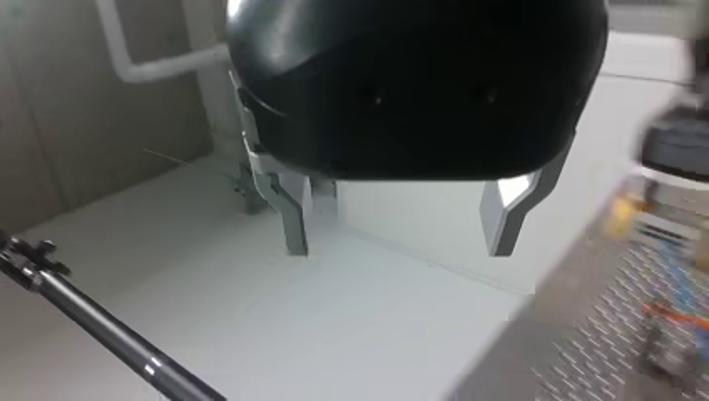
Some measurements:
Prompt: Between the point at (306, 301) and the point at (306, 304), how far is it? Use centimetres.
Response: roughly 1.8 cm

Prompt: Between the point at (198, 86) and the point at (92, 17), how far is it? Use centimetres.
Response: roughly 54.6 cm

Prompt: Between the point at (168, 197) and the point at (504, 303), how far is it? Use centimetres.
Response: roughly 154.7 cm

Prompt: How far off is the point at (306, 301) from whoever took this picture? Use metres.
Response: I'd say 1.622 m.

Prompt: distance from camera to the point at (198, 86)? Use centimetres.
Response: Close to 245.5 cm.

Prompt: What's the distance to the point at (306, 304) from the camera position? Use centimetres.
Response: That's 160.6 cm.

